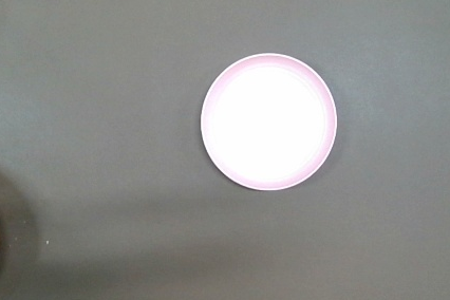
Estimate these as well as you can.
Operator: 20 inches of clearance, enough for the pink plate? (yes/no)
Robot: Yes
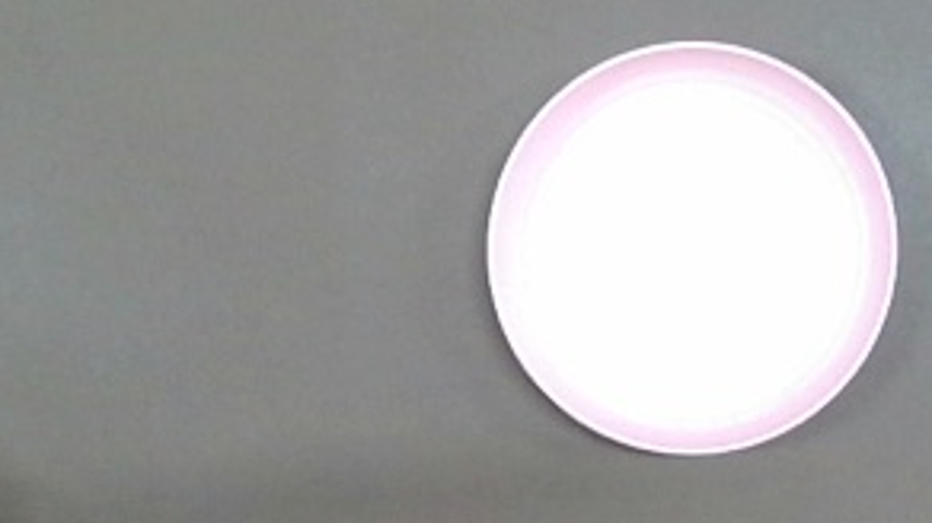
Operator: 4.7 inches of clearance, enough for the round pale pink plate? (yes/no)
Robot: No
